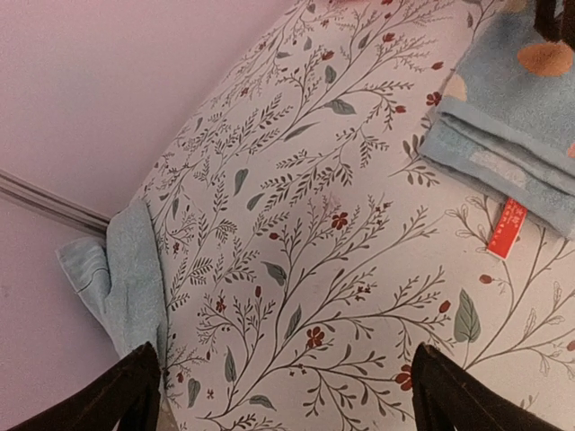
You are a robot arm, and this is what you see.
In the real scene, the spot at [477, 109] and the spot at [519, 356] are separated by 6.2 inches, point to point.
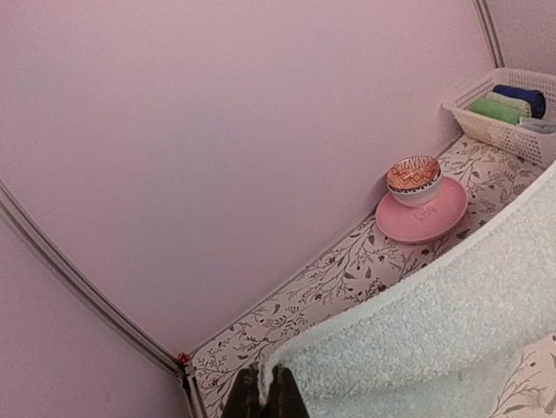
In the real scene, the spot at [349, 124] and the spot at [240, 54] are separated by 10.4 inches, point to point.
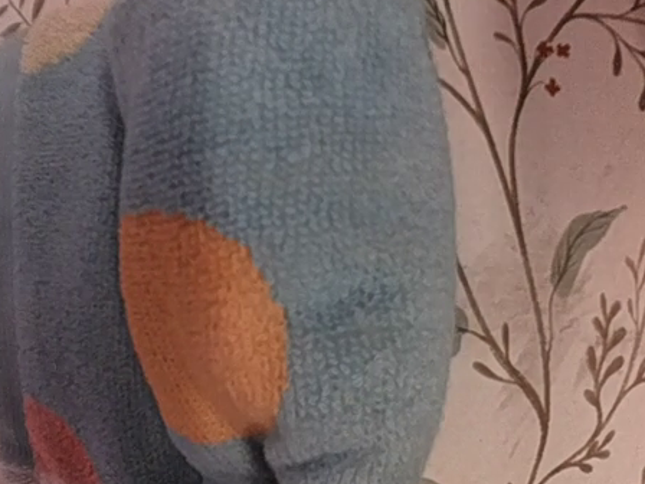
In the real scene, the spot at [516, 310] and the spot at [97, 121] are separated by 4.0 inches, point to point.
